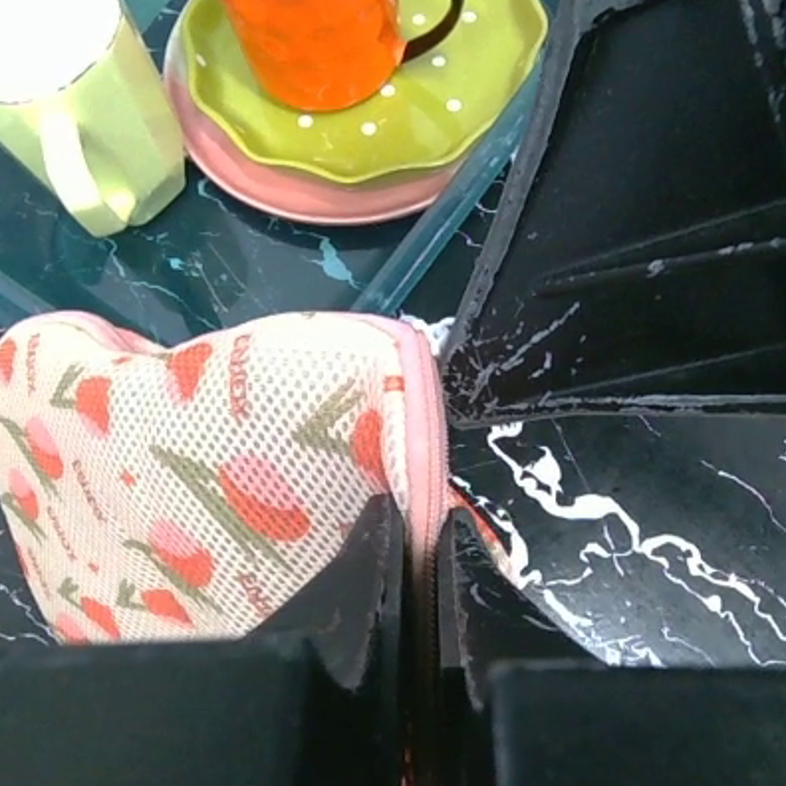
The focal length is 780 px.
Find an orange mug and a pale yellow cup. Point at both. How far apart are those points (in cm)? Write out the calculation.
Orange mug: pixel (310, 2), depth: about 33.7 cm
Pale yellow cup: pixel (32, 46), depth: about 31.5 cm
Difference in the image plane: about 11.5 cm
Depth difference = 33.7 - 31.5 = 2.2 cm
Total distance = sqrt(difference in the image plane^2 + depth difference^2) = sqrt(11.5^2 + 2.2^2) = 11.7 cm
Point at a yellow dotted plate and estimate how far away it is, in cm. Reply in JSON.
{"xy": [443, 98], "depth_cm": 41.4}
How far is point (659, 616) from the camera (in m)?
0.355
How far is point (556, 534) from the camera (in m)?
0.367
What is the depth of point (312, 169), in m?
0.387
